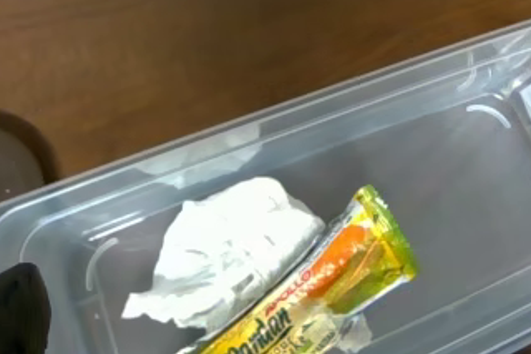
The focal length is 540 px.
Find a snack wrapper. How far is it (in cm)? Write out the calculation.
Location: (360, 263)
Edge pixels: (280, 283), (337, 341)
Size in the image = √((337 − 280)² + (341 − 283)²) = 81 px
Real size ≈ 4.3 cm
Distance = focal length × real size / size in the image = 540 × 4.3 / 81 = 28.7 cm
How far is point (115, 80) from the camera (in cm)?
34.3
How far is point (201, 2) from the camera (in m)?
0.365
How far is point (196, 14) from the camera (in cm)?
36.2
